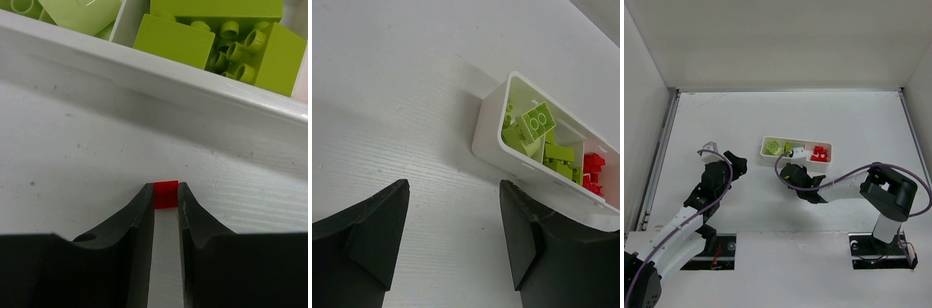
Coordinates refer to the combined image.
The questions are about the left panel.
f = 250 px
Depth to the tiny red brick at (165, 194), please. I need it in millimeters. 150 mm
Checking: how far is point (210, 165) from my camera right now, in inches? 5.9 in
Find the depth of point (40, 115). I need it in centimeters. 16.8 cm
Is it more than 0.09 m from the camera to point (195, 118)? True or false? true
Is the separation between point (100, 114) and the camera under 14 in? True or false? true
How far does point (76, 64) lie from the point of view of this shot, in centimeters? 14.3 cm
